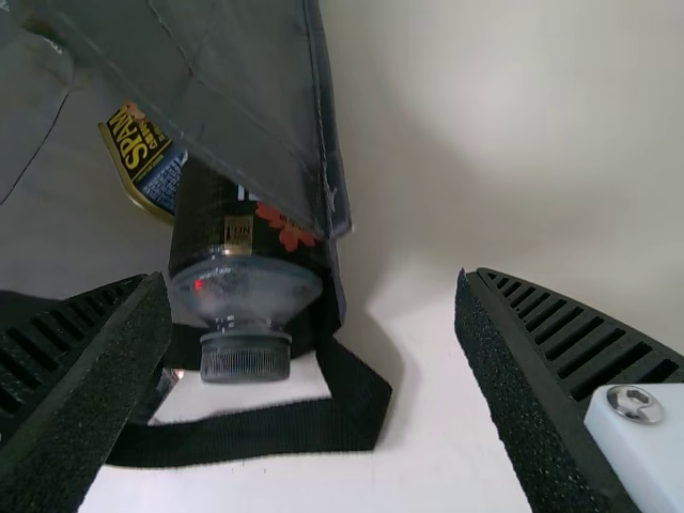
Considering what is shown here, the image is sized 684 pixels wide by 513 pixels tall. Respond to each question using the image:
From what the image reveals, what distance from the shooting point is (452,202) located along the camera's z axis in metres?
0.204

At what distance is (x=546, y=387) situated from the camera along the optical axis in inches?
2.78

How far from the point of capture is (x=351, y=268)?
0.724 feet

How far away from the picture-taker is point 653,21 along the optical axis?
18.2 cm

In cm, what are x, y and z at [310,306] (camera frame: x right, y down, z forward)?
(-1.6, 2.5, 20.8)

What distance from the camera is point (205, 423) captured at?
23.6 centimetres

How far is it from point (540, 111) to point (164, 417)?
0.875ft

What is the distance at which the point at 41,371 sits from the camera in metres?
0.074

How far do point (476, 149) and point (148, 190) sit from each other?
18.7cm

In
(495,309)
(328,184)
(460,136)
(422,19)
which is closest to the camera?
(495,309)

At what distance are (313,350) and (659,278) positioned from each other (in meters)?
0.152

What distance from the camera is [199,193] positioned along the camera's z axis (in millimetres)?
194

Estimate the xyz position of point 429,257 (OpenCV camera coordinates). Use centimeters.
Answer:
(4.1, 0.1, 20.2)

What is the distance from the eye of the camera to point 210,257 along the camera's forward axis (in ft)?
0.594

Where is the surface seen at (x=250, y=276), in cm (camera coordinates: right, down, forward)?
(-3.9, 0.9, 18.0)

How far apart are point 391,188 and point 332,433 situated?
0.126 metres

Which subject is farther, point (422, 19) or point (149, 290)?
point (422, 19)

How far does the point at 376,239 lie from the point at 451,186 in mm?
46

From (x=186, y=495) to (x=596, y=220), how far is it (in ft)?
0.813

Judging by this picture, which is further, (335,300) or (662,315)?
(335,300)

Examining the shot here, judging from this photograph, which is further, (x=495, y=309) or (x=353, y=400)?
(x=353, y=400)

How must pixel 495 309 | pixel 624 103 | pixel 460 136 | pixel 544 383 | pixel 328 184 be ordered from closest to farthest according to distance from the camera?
pixel 544 383 → pixel 495 309 → pixel 328 184 → pixel 624 103 → pixel 460 136

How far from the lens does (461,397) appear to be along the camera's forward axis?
17.7 cm
